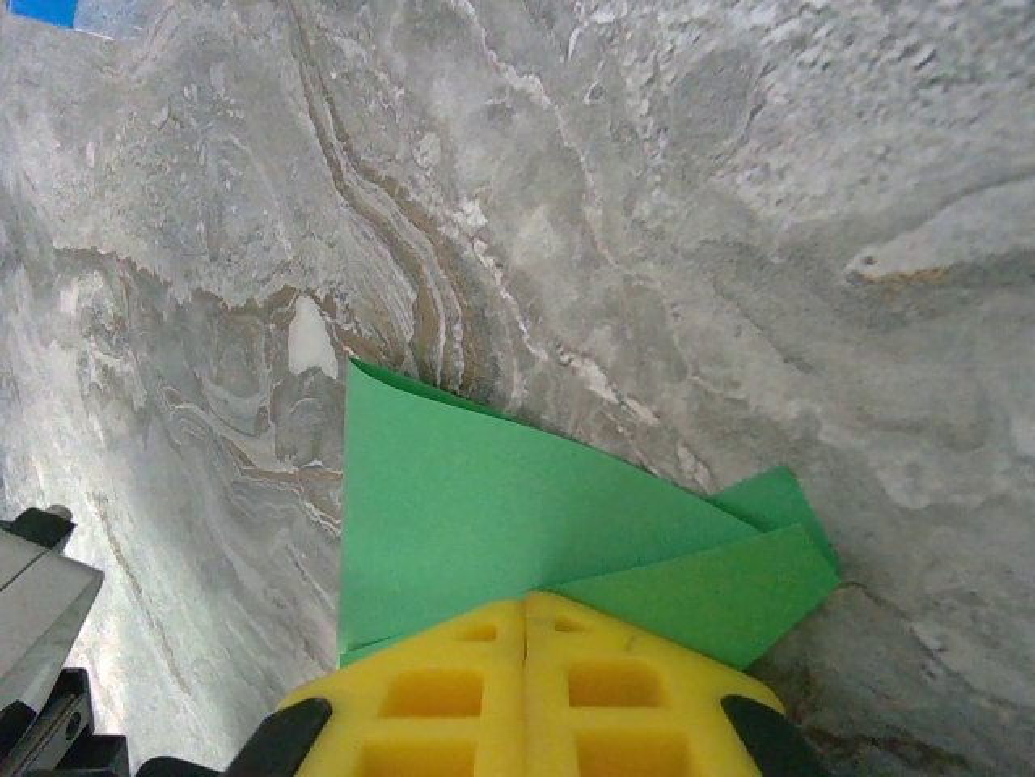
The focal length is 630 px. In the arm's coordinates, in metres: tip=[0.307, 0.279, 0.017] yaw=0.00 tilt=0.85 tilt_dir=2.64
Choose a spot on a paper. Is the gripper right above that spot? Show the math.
Paper: at (476, 509)
Spot straight below the gripper: (544, 620)
Gap right in the image ≈ -0.011 m
Gap up in the image ≈ 0.016 m
Image right, in the arm's axes = (cos(yaw), sin(yaw)) = (cos(0.00), sin(0.00)) = (1.000, 0.000)
Image up, in the arm's axes = (-sin(yaw), cos(yaw)) = (0.000, 1.000)
Move = gap right * image right + gap up * image up = -0.011 * (1.000, 0.000) + 0.016 * (0.000, 1.000) = (-0.011, 0.016) m
Target = tip + move = (0.307, 0.279) + (-0.011, 0.016) = (0.296, 0.295) m
Length of the move = sqrt((-0.011)^2 + 0.016^2) = 0.019 m
Lined up (within 0.02 m)? 0.019 < 0.02, so yes
